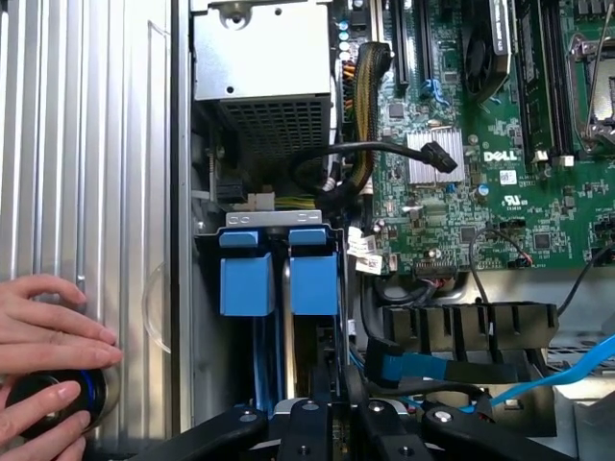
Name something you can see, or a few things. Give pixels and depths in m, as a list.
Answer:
- disk (315,279): 0.170 m
- grey perforated metal box (263,115): 0.188 m

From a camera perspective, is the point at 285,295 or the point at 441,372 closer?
the point at 441,372

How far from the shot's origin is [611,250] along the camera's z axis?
11.57 inches

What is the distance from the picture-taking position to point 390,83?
0.318 metres

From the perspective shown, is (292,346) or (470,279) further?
(470,279)

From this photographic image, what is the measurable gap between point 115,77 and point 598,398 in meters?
0.448

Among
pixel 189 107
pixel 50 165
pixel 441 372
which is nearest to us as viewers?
pixel 441 372

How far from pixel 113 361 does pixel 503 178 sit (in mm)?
352

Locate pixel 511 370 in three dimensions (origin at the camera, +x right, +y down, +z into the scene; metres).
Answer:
(0.088, 0.058, 0.160)

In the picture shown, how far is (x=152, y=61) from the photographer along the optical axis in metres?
0.357

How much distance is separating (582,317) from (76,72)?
504 mm

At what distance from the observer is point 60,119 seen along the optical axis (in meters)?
0.357

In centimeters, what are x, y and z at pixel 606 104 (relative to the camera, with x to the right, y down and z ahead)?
(24.5, -10.7, 30.6)

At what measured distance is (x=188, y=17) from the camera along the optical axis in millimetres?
172

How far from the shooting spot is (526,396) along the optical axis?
0.704 feet

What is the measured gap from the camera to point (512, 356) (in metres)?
0.221

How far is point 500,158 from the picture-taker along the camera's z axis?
0.308 meters

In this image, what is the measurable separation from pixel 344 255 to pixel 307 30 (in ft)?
0.343
